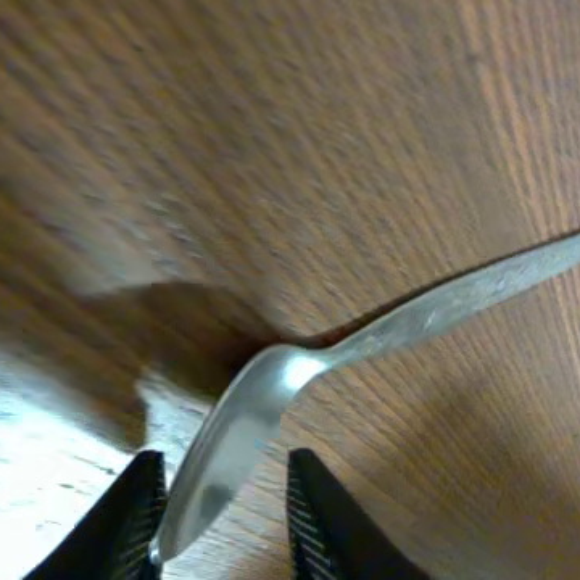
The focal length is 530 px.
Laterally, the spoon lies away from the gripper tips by 0.1 inches right.
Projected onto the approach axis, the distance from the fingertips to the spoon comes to 0.5 inches.
